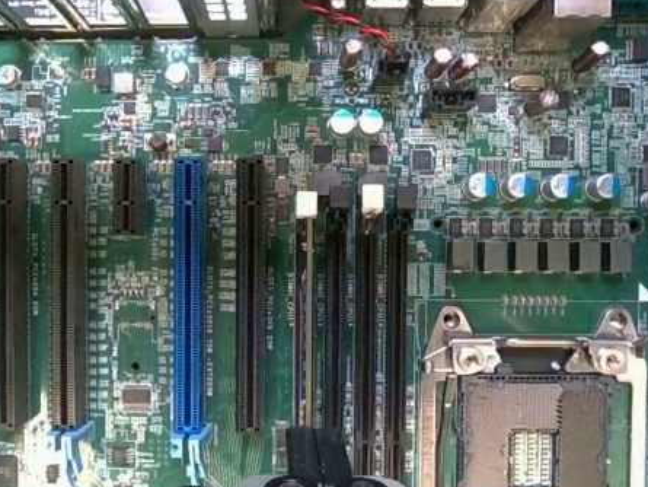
1. How far is the ram located at x=303, y=325 from me, looking through this camera?
(A) 32.5 cm (B) 55.5 cm (C) 19.0 cm
(C) 19.0 cm
2. Depth estimate for the open CPU socket located at x=533, y=426, please.
(A) 12.3 cm (B) 19.6 cm (C) 4.8 cm (D) 7.7 cm
(B) 19.6 cm
3. Tell me the distance from the camera to the surface at x=297, y=165.
(A) 19.6 cm (B) 9.6 cm
(A) 19.6 cm
